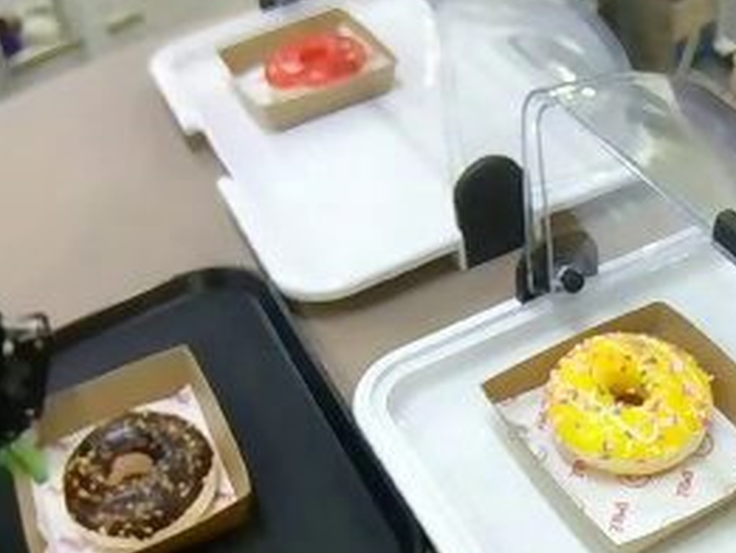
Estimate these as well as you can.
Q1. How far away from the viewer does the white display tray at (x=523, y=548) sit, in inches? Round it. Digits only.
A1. 21

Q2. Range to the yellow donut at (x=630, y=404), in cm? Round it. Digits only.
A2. 56

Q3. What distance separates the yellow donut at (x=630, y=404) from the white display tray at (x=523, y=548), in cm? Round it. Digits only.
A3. 10

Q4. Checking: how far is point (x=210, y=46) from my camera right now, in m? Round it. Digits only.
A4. 1.03

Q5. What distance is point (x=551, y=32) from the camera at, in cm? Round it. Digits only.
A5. 63

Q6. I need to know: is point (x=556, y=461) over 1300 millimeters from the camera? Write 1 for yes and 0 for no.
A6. 0

